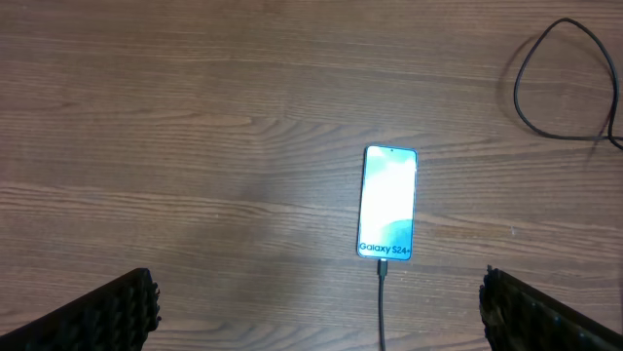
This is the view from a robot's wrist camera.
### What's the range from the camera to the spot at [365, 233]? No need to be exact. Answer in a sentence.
By my estimate, the spot at [365, 233] is 17in from the camera.

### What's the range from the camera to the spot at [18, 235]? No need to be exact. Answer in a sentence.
By my estimate, the spot at [18, 235] is 17in from the camera.

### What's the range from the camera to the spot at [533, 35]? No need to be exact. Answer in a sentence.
By my estimate, the spot at [533, 35] is 20in from the camera.

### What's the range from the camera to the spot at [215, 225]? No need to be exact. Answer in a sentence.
By my estimate, the spot at [215, 225] is 17in from the camera.

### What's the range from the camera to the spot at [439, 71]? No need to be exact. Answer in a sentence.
By my estimate, the spot at [439, 71] is 19in from the camera.

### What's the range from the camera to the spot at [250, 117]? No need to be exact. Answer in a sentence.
By my estimate, the spot at [250, 117] is 18in from the camera.

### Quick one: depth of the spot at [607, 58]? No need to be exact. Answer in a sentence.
By my estimate, the spot at [607, 58] is 20in from the camera.

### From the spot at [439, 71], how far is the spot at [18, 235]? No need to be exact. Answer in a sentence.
The direct distance between the spot at [439, 71] and the spot at [18, 235] works out to 25in.

